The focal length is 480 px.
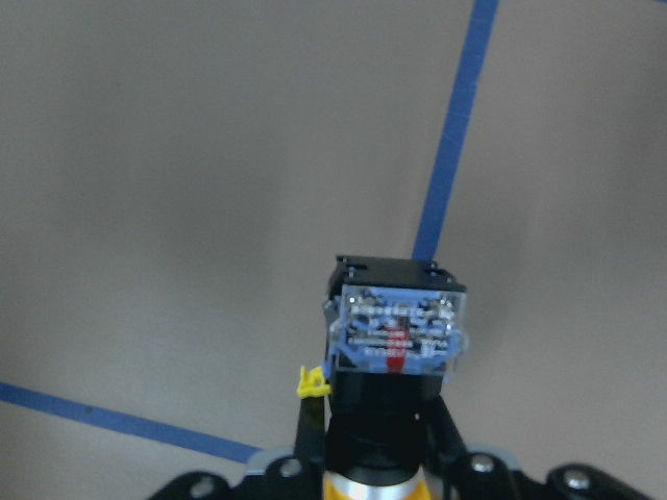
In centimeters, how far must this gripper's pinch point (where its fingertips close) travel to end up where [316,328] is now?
5.2

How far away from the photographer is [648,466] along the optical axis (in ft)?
0.634

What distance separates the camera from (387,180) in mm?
190

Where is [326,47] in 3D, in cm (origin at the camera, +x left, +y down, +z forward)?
(0.3, -7.9, 18.6)

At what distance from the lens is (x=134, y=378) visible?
212 mm

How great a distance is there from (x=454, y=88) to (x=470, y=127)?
0.053ft

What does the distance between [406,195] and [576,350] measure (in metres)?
0.091

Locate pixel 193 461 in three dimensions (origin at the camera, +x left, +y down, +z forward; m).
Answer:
(0.063, 0.093, 0.214)

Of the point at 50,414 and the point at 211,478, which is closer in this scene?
the point at 211,478

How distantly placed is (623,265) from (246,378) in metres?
0.158

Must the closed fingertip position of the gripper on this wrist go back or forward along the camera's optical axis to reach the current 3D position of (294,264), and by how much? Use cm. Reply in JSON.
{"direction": "forward", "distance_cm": 3.8}

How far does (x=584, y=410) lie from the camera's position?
0.193 m

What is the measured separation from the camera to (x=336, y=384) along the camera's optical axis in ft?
0.432

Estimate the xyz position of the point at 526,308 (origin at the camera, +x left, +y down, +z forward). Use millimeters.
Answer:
(-76, 23, 191)

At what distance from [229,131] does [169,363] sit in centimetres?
10.2

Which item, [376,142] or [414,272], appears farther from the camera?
[376,142]

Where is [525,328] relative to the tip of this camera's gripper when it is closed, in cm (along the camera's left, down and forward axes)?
(-6.4, -2.7, 3.1)

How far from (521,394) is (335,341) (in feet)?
0.350

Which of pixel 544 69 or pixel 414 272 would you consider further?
pixel 544 69

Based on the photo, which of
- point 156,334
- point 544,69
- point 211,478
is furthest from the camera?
point 156,334

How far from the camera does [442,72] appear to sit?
183 mm

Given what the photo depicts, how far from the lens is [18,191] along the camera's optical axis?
0.678 feet

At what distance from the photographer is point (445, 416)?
140 millimetres

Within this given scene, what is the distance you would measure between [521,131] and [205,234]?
13.1 centimetres

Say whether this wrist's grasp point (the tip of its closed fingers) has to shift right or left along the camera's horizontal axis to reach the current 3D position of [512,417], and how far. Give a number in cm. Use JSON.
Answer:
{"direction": "right", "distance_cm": 6.0}

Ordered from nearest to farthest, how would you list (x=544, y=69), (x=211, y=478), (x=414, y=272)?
(x=211, y=478) → (x=414, y=272) → (x=544, y=69)

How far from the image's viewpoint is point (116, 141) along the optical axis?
0.654ft
